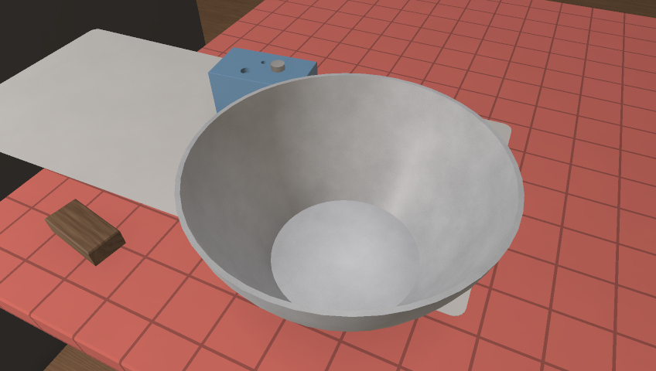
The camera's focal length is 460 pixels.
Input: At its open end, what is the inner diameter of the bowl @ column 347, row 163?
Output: 9 inches.
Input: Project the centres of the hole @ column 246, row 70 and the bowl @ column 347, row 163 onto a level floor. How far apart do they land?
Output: 9 inches.
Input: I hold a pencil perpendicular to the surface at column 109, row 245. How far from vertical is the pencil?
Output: 90°.
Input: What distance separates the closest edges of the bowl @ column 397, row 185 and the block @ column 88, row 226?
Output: 4 inches.
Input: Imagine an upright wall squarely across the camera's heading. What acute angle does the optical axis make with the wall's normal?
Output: 45°.
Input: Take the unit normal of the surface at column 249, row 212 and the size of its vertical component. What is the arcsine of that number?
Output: 30°.
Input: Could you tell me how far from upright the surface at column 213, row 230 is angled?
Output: 24°.
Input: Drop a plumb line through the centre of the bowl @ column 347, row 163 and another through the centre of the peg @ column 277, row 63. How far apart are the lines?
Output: 9 inches.
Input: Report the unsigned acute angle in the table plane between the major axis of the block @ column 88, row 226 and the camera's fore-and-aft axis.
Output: 53°.
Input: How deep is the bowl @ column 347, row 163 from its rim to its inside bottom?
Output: 4 inches.
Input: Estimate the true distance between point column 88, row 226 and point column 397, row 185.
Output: 11 inches.
